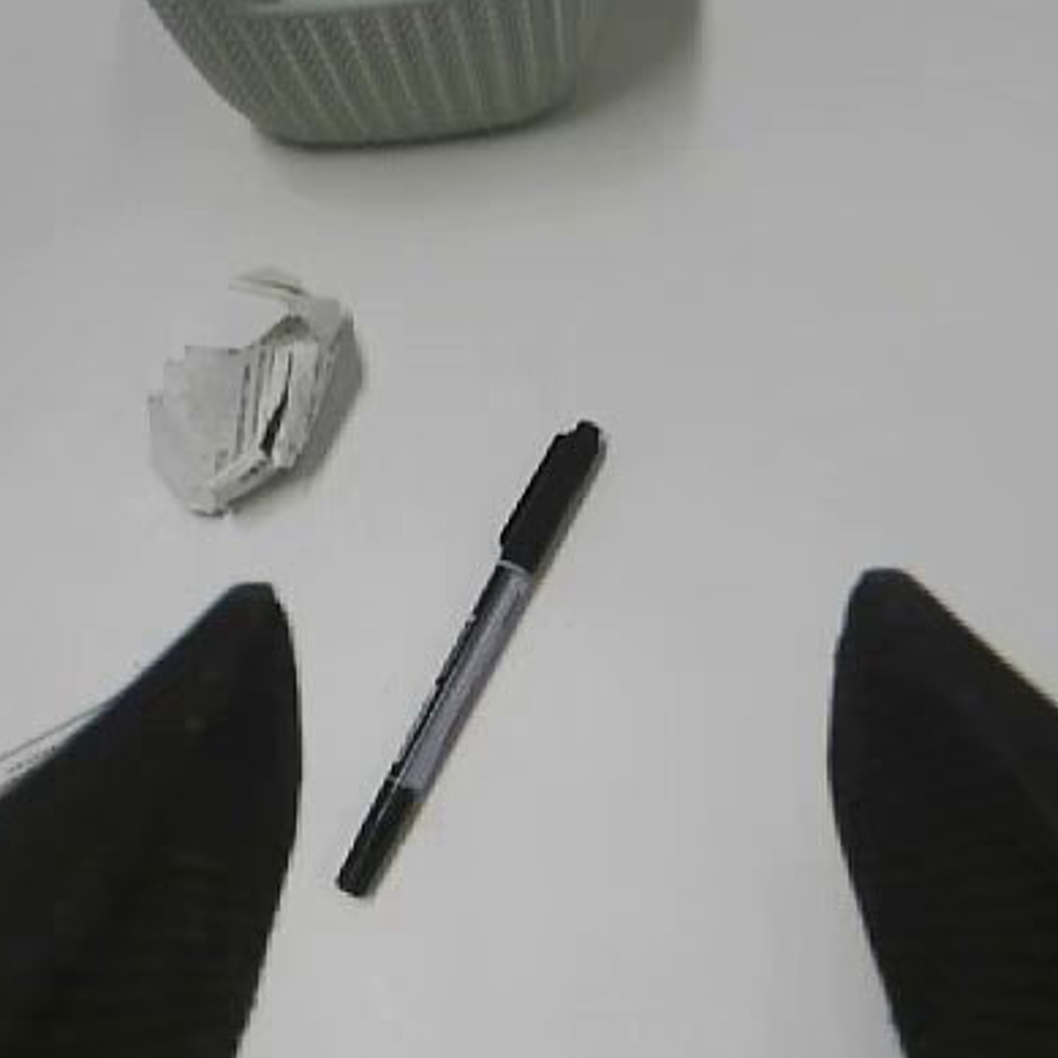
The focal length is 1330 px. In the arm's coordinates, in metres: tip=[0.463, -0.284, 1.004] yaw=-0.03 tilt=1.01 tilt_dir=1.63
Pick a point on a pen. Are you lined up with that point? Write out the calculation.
Pen: pixel (542, 509)
Where the gripper would land if lowered straight down: (691, 1034)
Offset right in the picture: about -0.032 m
Offset up in the picture: about 0.128 m
Picture right, in the arm's axes = (cos(yaw), sin(yaw)) = (cos(-0.03), sin(-0.03)) = (1.000, -0.030)
Picture up, in the arm's axes = (-sin(yaw), cos(yaw)) = (0.030, 1.000)
Move = offset right * picture right + offset up * picture up = -0.032 * (1.000, -0.030) + 0.128 * (0.030, 1.000) = (-0.028, 0.129) m
Target = tip + move = (0.463, -0.284) + (-0.028, 0.129) = (0.435, -0.155) m
Length of the move = sqrt((-0.028)^2 + 0.129^2) = 0.132 m
Lined up (within 0.02 m)? 0.132 >= 0.02, so no
